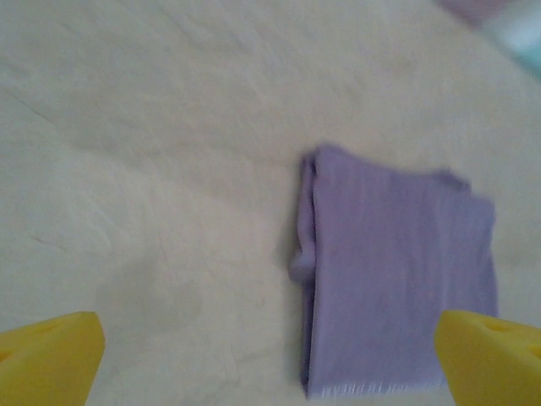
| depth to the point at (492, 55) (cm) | 50.5 |
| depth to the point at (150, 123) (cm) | 30.2 |
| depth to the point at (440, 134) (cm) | 43.2 |
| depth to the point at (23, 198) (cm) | 25.6 |
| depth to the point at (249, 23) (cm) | 35.9 |
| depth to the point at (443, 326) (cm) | 9.2 |
